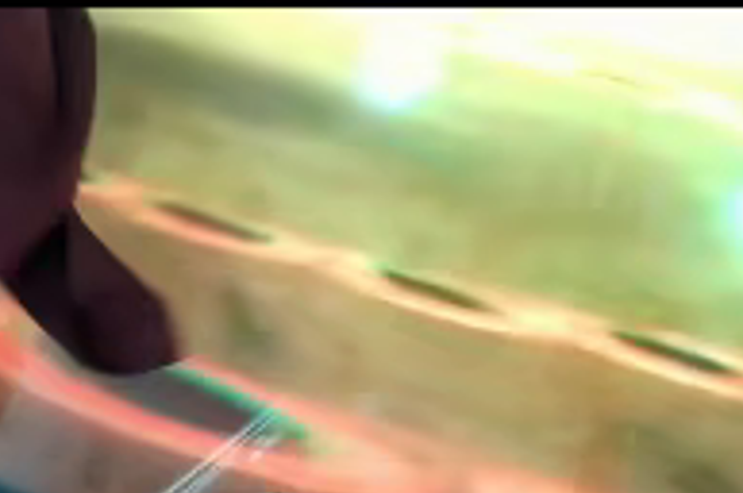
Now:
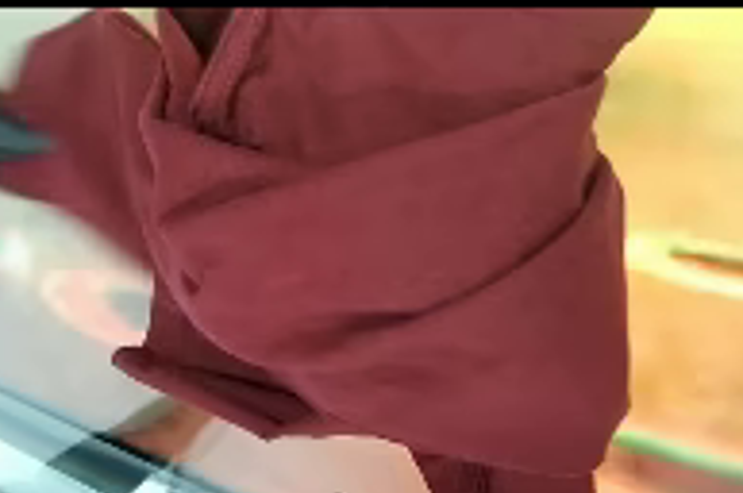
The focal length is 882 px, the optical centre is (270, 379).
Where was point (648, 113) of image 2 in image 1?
[485, 179]
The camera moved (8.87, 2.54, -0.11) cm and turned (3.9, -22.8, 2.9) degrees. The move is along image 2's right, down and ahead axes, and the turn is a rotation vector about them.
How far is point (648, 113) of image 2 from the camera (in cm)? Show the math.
In image 1: (485, 179)
Lens distortion: small
Corrected for the turn = (485, 179) rotated by (-3.9, 22.8, -2.9) degrees = (903, 185)
Parallax in x = 903 - 648 = 255 px
Pixels from centre = 903 - 270 = 633 px
Depth = (focal length · move right - pixels from centre · move ahead) / parallax = (882 · 8.87 - 633 · (-0.11)) / 255 = (7823.34 - (-69.63)) / 255 = 7892.97 / 255 = 31.0 cm
